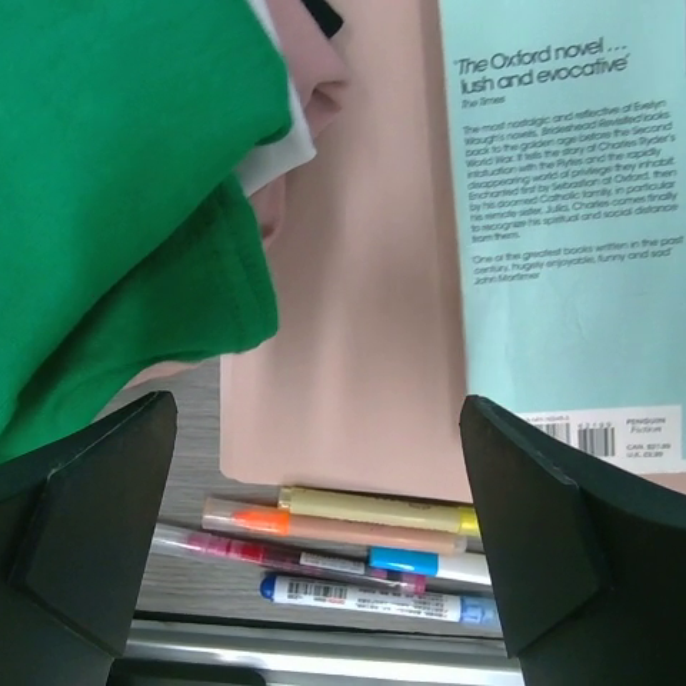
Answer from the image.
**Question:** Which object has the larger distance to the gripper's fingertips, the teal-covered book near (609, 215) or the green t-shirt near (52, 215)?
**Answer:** The teal-covered book.

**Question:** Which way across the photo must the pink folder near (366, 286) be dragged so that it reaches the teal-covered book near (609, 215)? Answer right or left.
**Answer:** Right.

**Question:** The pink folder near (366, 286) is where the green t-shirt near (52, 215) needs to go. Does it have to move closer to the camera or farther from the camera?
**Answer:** Farther.

